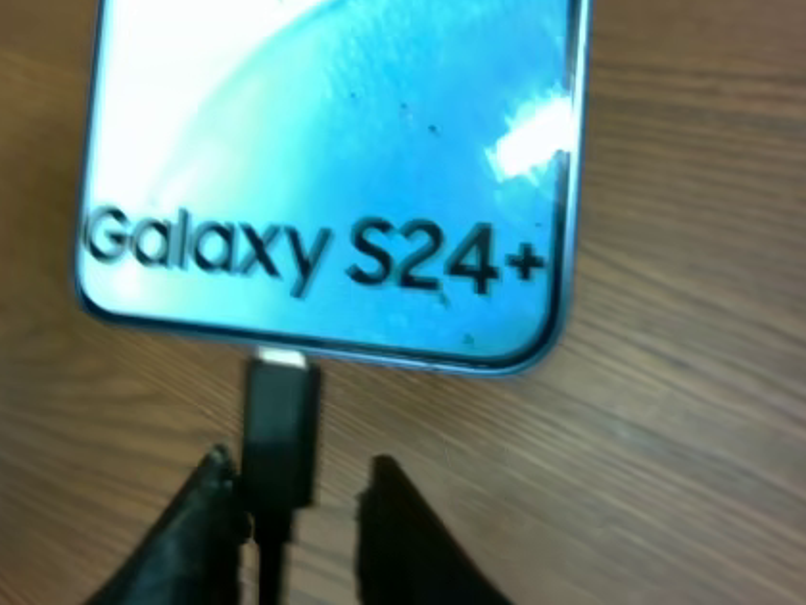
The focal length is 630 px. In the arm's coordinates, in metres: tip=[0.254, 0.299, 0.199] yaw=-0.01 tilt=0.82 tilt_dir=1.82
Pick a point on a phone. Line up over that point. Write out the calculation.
Phone: at (331, 171)
Going straight down, the gripper lands at: (313, 485)
Gap right in the picture ≈ 0.009 m
Gap up in the picture ≈ 0.041 m
Picture right, in the arm's axes = (cos(yaw), sin(yaw)) = (cos(-0.01), sin(-0.01)) = (1.000, -0.010)
Picture up, in the arm's axes = (-sin(yaw), cos(yaw)) = (0.010, 1.000)
Move = gap right × picture right + gap up × picture up = 0.009 × (1.000, -0.010) + 0.041 × (0.010, 1.000) = (0.009, 0.041) m
New position = tip + move = (0.254, 0.299) + (0.009, 0.041) = (0.263, 0.340) m
Length of the move = √(0.009² + 0.041²) = 0.042 m
Lined up to begin with (within 0.02 m)? 0.042 ≥ 0.02, so no
